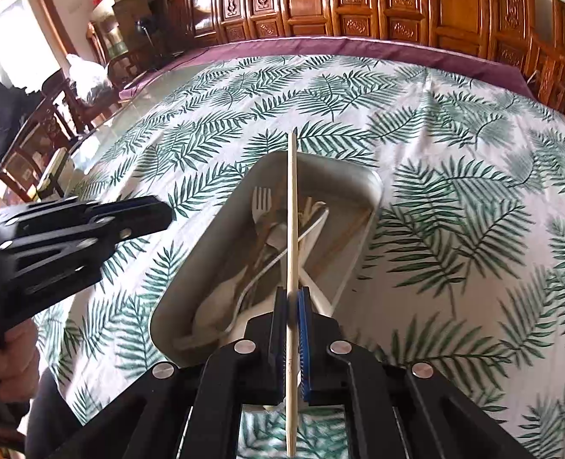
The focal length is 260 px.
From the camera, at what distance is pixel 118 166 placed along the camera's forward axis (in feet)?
1.422

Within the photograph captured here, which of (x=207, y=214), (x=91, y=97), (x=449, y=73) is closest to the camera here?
(x=207, y=214)

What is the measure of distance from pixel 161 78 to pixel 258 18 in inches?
29.12

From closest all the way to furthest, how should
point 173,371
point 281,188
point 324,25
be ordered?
point 173,371
point 281,188
point 324,25

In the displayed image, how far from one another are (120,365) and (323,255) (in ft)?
0.798

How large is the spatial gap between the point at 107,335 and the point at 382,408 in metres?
0.299

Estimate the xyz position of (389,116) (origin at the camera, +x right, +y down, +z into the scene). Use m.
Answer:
(0.154, -0.165, 0.336)

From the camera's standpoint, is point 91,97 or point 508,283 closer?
point 508,283

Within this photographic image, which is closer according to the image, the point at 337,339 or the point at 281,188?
the point at 337,339

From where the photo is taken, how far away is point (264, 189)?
260 millimetres

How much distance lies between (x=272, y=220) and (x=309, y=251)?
51 millimetres

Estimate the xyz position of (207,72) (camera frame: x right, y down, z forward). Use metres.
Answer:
(-0.214, -0.440, 0.621)

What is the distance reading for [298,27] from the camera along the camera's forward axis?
102.0 centimetres

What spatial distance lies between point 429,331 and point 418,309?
2.2 cm

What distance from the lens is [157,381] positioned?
6.2cm

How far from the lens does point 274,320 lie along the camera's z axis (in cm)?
9.7

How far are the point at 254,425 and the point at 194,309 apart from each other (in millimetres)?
113

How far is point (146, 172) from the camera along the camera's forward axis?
15.35 inches

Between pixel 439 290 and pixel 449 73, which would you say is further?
pixel 449 73

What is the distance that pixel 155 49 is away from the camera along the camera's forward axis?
125.2cm

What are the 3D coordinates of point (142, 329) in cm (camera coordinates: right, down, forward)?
(-14.8, 10.3, 23.3)

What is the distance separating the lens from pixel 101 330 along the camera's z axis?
238 mm

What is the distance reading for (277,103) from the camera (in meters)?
0.415
